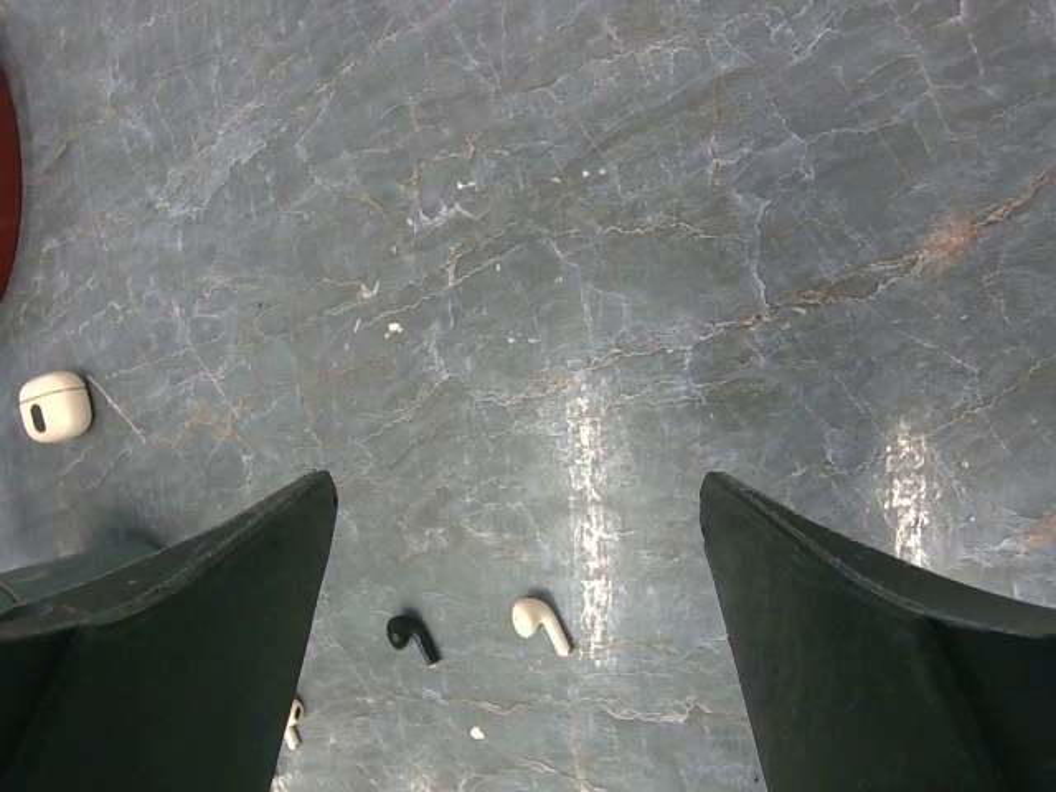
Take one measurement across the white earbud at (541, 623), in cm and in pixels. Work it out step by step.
True size ≈ 2.6 cm
Endpoints: (512, 609), (565, 635)
Size in pixels = √((565 - 512)² + (635 - 609)²) = 59 px
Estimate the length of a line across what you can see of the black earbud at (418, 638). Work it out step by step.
True size ≈ 2.6 cm
Endpoints: (389, 625), (436, 647)
Size in pixels = √((436 - 389)² + (647 - 625)²) = 52 px
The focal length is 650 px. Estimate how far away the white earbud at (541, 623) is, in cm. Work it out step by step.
Distance = focal length · true size / size in pixels = 650 · 2.6 / 59 = 28.6 cm
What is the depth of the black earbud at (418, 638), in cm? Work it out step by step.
Distance = focal length · true size / size in pixels = 650 · 2.6 / 52 = 32.5 cm
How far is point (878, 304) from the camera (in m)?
0.23
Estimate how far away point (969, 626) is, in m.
0.06
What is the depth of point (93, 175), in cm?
40.8
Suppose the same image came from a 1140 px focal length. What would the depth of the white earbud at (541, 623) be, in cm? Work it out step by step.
Distance = focal length · true size / size in pixels = 1140 · 2.6 / 59 = 50.2 cm
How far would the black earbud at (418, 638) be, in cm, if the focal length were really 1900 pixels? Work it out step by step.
Distance = focal length · true size / size in pixels = 1900 · 2.6 / 52 = 95.0 cm
